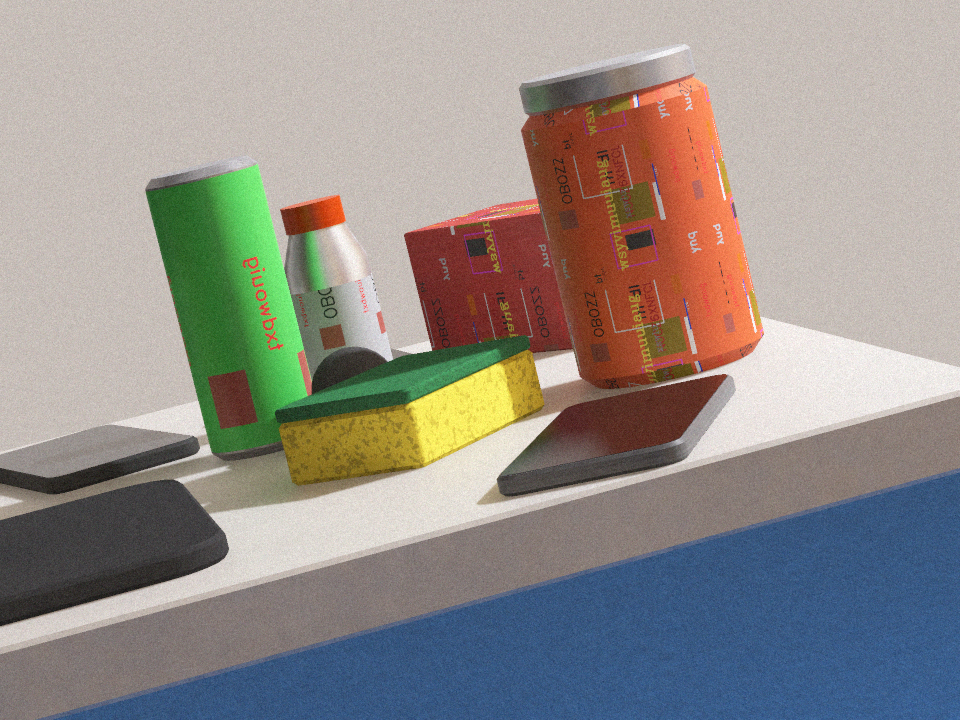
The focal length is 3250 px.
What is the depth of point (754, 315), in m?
1.431
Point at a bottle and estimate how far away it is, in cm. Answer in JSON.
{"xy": [330, 282], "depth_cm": 157.0}
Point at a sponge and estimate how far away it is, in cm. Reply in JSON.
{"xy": [409, 411], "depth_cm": 132.9}
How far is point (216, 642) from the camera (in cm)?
116.3
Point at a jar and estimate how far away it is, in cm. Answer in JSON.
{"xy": [639, 218], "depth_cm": 139.9}
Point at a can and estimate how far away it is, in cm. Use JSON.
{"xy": [230, 302], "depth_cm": 147.7}
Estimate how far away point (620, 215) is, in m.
1.400
